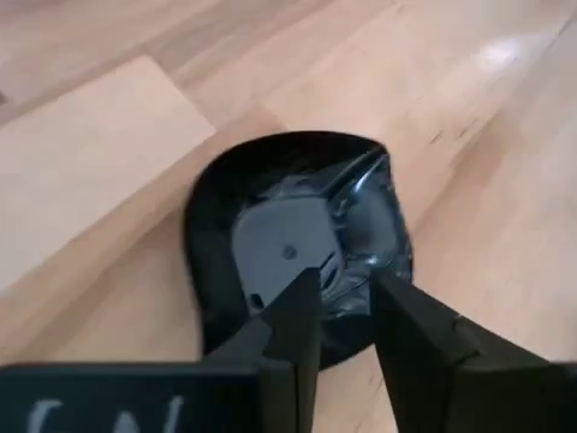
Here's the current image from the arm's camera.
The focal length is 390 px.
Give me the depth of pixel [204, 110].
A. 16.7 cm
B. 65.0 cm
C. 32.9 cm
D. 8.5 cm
A

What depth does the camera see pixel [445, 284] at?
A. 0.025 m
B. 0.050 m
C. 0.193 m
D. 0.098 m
C

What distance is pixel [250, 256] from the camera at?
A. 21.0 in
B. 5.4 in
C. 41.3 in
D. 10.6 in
B

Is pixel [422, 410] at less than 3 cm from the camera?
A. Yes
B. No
B

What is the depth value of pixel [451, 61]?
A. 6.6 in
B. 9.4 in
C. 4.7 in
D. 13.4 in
B

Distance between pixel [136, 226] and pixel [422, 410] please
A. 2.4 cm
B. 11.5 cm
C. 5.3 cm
B

